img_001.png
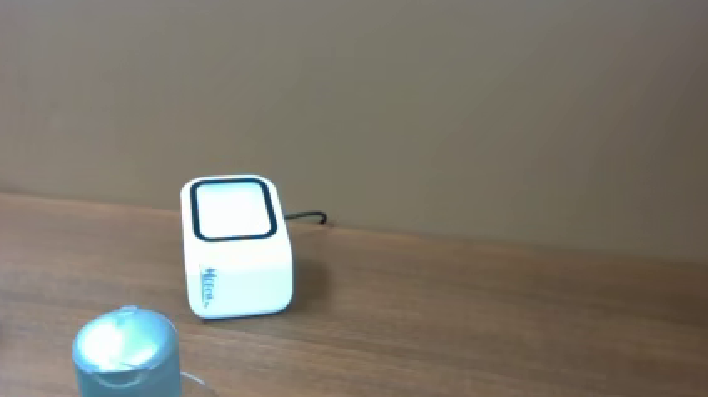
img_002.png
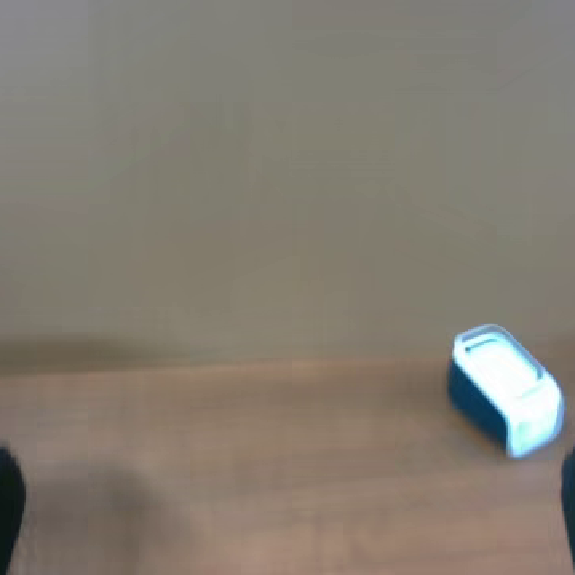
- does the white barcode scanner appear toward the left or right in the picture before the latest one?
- left
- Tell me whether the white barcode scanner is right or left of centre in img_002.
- right
